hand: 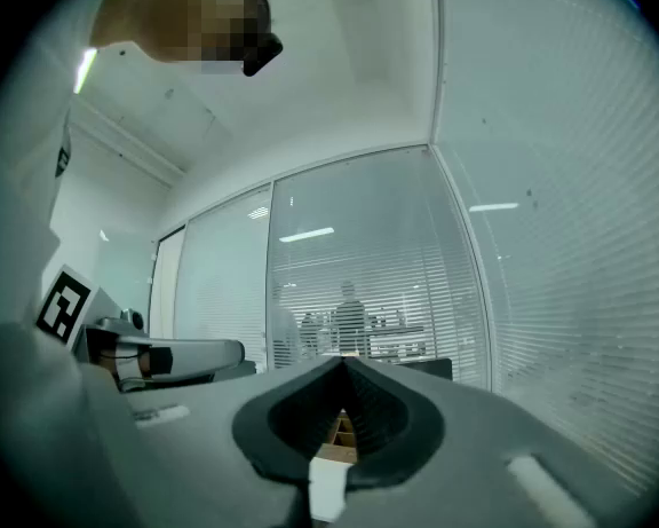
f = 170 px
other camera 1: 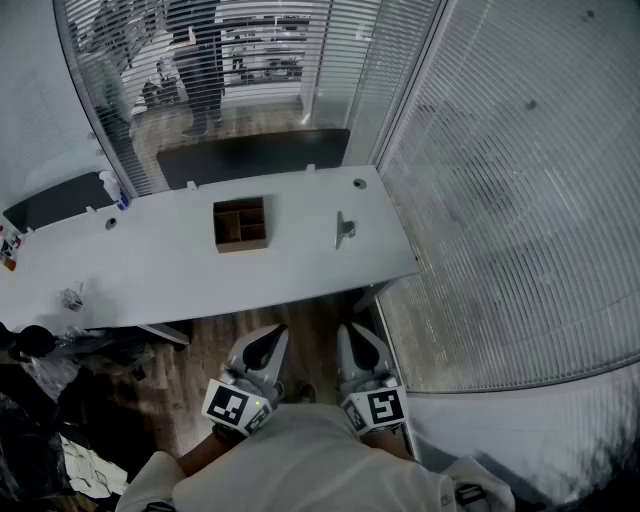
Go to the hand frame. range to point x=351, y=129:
124.9 cm
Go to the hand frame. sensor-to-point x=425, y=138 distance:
100.7 cm
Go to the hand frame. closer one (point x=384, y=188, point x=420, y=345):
point x=420, y=345
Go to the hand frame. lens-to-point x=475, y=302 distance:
68.2 cm
